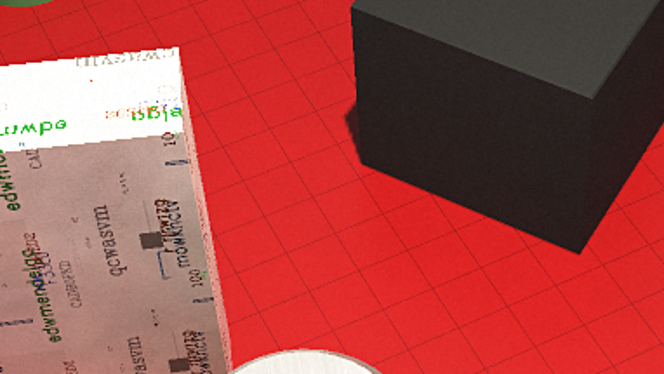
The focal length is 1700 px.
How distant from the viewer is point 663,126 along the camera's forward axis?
0.748 m

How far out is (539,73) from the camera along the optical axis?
640 millimetres

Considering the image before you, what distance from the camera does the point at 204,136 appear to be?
759mm

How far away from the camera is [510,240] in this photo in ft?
2.331

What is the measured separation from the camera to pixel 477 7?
0.666 meters

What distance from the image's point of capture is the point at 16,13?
81.9 cm

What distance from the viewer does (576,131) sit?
0.649 meters

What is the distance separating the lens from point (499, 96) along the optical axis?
0.660 metres

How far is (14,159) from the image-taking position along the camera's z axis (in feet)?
1.769
